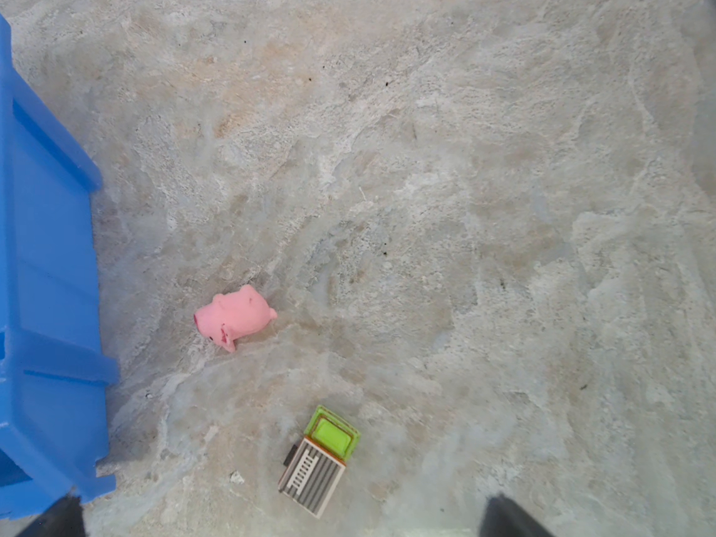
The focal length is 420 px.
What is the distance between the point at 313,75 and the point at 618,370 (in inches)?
11.05

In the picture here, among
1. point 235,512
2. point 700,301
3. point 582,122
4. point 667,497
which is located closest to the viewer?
point 235,512

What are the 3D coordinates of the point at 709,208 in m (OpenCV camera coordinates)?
(0.227, -0.036, 0.323)

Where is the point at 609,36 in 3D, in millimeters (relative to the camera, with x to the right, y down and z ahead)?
(185, -164, 360)

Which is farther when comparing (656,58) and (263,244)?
(656,58)

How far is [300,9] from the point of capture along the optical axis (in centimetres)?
34.9

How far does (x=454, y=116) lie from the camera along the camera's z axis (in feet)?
1.083

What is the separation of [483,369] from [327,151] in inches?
6.92

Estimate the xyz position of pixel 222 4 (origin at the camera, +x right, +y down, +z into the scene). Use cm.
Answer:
(-11.6, -20.8, 34.5)

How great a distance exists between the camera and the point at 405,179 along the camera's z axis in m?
0.312

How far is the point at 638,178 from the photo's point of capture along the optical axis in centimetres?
32.6

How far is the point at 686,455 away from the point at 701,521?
0.032 m

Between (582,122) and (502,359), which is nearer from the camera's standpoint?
(502,359)

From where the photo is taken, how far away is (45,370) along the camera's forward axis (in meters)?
0.175

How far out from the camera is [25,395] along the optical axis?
164mm

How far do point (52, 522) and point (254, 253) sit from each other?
0.221 m

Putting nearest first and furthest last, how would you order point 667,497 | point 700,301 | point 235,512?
point 235,512, point 667,497, point 700,301

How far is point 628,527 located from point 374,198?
0.232 metres

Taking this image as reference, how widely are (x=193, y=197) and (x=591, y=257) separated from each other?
274 millimetres

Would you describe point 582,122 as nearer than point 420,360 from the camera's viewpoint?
No

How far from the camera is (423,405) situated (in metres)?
0.268

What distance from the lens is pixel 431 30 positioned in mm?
351

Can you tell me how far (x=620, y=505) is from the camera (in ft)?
0.863
